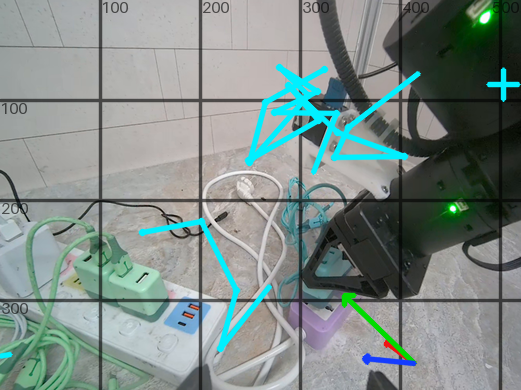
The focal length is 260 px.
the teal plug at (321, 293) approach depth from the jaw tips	139 mm
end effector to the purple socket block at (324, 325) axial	140 mm
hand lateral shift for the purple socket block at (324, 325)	41 mm right
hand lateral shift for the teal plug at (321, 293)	35 mm right
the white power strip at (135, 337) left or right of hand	left
